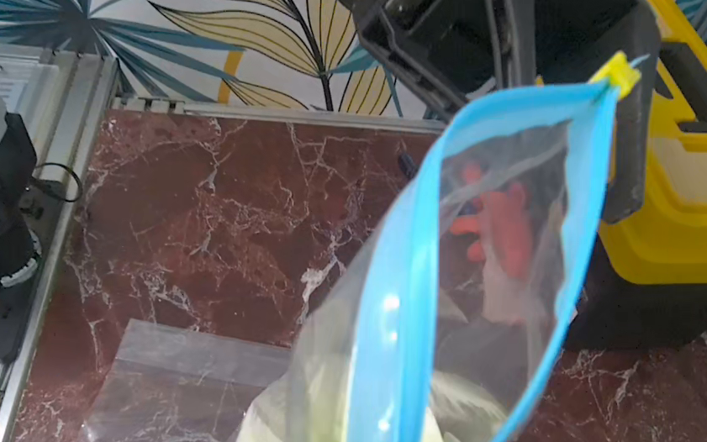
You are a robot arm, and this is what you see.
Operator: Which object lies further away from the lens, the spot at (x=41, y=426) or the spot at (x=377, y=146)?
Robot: the spot at (x=377, y=146)
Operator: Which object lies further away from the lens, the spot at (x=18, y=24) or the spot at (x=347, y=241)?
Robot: the spot at (x=18, y=24)
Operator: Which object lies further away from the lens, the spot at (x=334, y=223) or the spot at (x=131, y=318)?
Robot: the spot at (x=334, y=223)
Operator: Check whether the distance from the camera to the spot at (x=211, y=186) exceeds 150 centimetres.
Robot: no
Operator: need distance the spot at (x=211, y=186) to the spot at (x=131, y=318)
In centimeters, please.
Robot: about 17.8 centimetres
